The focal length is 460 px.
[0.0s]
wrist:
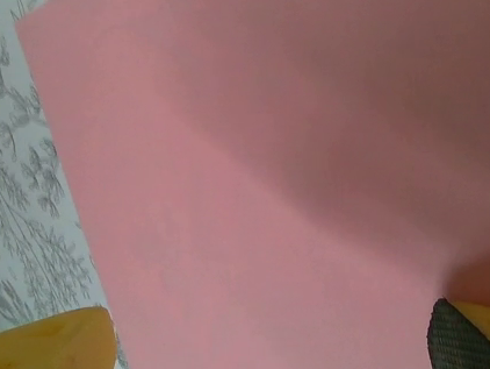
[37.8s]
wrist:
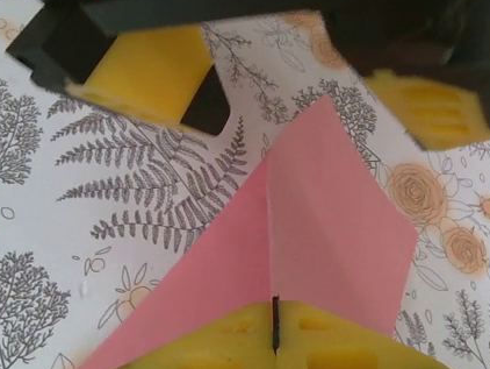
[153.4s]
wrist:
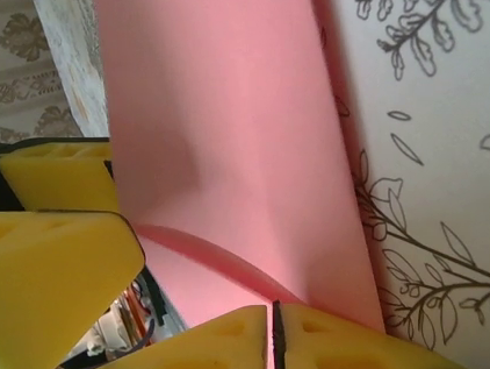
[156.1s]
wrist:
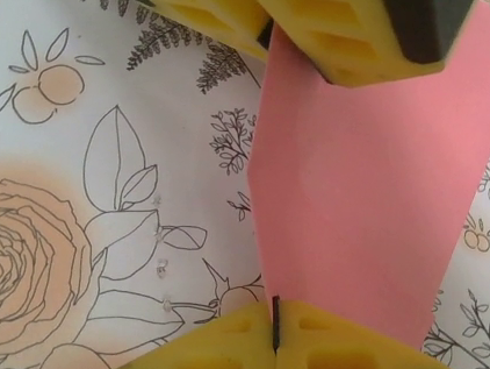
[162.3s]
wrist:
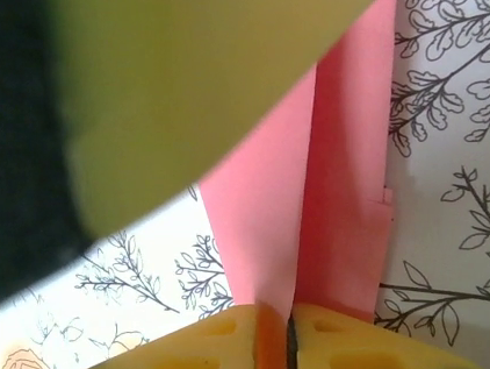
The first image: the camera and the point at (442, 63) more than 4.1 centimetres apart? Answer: yep
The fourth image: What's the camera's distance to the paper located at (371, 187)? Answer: 11.8 centimetres
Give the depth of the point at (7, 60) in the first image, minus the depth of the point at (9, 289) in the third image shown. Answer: 9.3 centimetres
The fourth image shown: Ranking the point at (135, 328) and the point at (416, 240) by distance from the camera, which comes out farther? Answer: the point at (416, 240)
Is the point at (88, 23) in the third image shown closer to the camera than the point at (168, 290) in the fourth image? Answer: nope
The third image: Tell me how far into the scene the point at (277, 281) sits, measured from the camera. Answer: 9.9 centimetres
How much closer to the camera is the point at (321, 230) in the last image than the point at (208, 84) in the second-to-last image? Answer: 3.1 centimetres
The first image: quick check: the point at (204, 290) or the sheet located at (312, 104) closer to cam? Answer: the sheet located at (312, 104)
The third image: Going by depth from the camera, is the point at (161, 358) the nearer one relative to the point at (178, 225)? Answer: yep
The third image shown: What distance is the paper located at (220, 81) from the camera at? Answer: 8.7 centimetres
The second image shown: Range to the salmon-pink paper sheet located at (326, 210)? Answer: 24.1 centimetres
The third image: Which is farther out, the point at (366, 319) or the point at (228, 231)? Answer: the point at (228, 231)
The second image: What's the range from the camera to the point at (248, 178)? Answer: 24.1 centimetres
